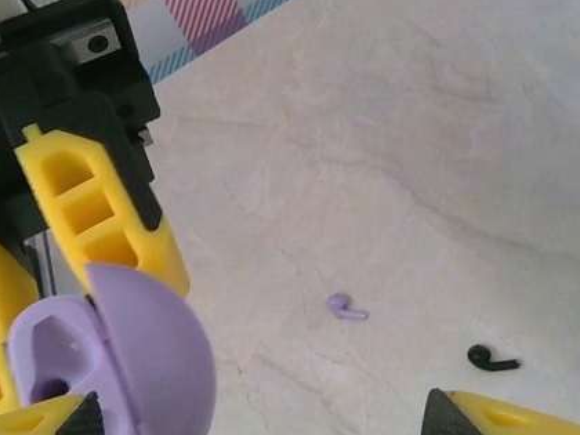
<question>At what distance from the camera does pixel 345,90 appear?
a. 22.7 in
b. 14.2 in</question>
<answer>a. 22.7 in</answer>
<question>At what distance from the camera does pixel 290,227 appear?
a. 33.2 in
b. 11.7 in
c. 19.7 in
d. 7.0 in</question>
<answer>c. 19.7 in</answer>
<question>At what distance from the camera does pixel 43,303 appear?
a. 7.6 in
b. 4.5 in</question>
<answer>b. 4.5 in</answer>
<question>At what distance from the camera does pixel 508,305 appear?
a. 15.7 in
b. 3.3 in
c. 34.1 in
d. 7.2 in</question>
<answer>a. 15.7 in</answer>
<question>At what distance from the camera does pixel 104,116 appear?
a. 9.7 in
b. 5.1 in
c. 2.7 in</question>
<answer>b. 5.1 in</answer>
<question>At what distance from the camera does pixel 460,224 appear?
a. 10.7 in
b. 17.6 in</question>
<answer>b. 17.6 in</answer>
